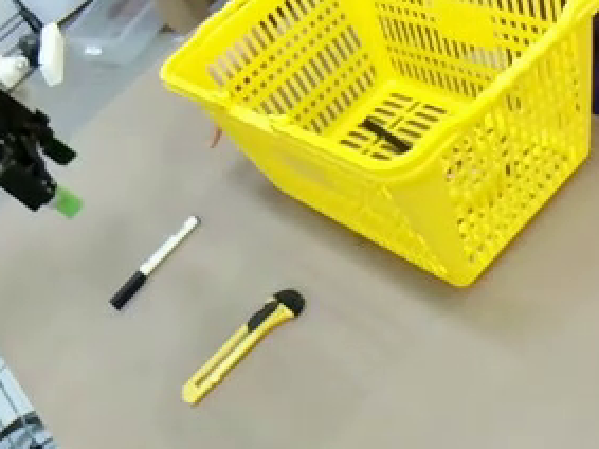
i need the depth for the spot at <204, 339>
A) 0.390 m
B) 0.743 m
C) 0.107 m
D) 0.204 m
B

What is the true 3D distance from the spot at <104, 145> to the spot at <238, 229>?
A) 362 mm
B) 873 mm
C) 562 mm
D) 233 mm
A

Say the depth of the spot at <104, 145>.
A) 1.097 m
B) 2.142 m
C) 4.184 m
A

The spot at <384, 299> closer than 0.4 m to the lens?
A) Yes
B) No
B

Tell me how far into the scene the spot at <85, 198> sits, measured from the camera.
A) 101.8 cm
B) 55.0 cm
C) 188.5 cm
A

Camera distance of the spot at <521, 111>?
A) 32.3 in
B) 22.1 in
B

